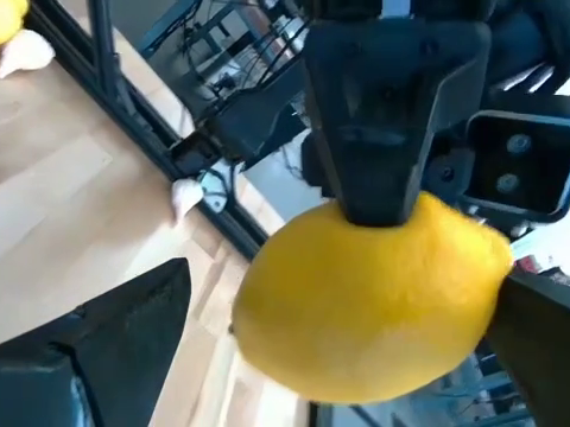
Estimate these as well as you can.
### When you look at this picture and think about how far things are from the camera, which would you say is nearer, the surface at 550,361 or the surface at 160,62?
the surface at 550,361

### Looking at this photo, what's the depth of the surface at 417,329?
3.3 inches

### Give the depth of the surface at 215,80 relative to the camera.
99.3 inches

